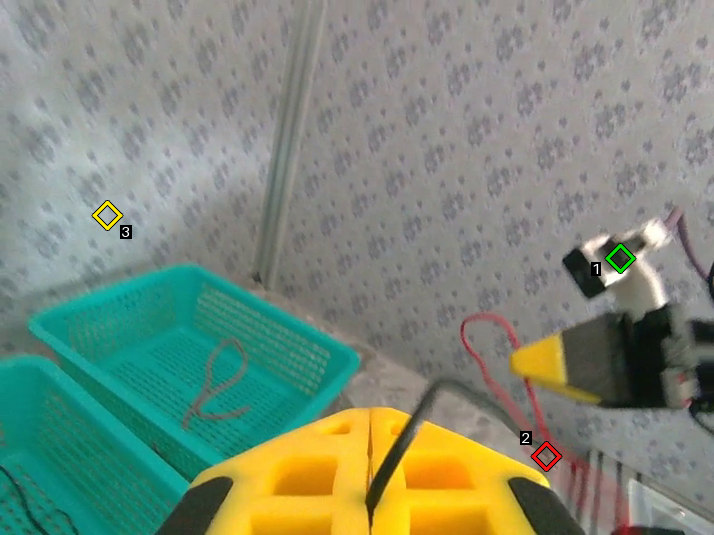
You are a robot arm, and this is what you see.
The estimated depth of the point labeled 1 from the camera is 31.8 centimeters.
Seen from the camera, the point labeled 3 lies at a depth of 63.2 centimeters.
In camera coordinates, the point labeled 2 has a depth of 68.4 centimeters.
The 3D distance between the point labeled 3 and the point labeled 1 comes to 64.5 centimeters.
